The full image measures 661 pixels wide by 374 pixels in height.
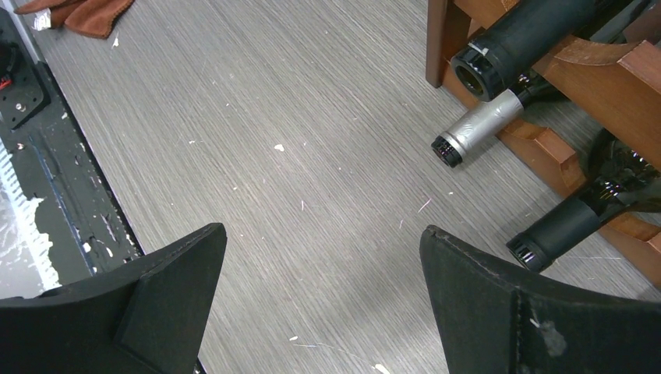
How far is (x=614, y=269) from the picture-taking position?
255mm

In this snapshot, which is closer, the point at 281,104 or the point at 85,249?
the point at 281,104

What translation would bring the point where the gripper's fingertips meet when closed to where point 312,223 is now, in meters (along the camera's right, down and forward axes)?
(-0.010, 0.013, 0.175)

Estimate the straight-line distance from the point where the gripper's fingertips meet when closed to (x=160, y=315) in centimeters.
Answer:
7.3

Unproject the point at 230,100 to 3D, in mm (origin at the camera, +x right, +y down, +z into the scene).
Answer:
(-106, -99, 370)

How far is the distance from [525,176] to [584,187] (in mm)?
52

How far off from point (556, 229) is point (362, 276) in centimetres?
15.4

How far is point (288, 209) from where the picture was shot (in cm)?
33.3

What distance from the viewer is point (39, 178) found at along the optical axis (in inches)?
16.62

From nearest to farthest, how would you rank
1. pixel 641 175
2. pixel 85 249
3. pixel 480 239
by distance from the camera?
pixel 641 175
pixel 480 239
pixel 85 249

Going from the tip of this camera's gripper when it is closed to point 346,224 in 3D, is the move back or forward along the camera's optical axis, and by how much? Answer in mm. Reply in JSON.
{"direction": "forward", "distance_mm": 166}

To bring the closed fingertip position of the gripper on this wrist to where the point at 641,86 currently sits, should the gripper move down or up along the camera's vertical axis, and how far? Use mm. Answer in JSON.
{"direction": "up", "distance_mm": 63}

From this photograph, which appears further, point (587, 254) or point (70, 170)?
point (70, 170)

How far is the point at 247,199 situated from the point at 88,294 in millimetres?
275

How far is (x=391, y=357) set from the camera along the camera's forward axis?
287 millimetres

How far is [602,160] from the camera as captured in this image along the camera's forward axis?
230mm

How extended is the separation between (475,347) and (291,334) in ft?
0.810

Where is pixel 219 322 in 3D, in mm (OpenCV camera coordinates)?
(-106, 131, 333)

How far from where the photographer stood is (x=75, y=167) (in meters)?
0.413

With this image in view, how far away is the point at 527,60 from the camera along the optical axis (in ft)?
0.505

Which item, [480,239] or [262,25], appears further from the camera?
[262,25]

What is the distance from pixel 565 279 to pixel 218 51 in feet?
1.332

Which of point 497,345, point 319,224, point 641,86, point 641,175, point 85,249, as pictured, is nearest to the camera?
point 497,345

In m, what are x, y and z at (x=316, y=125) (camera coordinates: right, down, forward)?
(-0.010, -0.066, 0.339)

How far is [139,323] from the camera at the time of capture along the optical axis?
0.274 feet

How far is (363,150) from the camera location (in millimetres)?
322

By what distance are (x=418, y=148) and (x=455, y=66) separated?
142 millimetres
